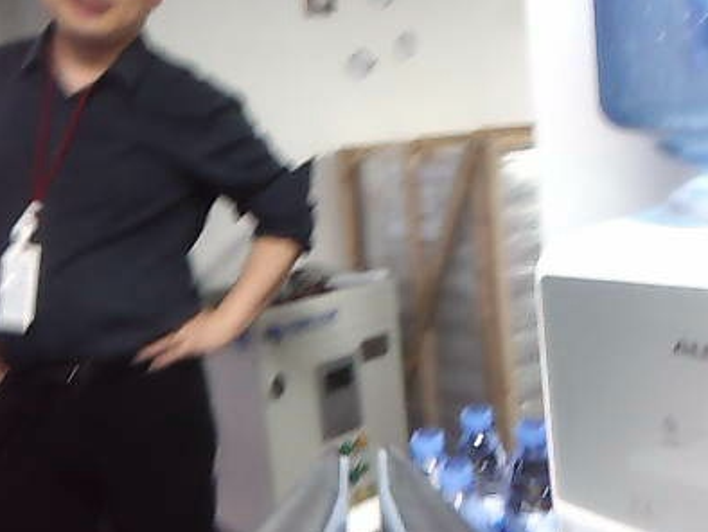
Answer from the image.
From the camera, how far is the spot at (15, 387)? approximately 1.128 m
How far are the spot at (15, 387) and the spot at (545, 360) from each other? approximately 0.854 m
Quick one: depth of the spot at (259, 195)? approximately 1.137 m
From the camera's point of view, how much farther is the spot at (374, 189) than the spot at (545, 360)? approximately 1.627 m
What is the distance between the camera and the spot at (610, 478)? approximately 0.495 m
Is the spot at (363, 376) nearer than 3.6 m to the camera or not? yes
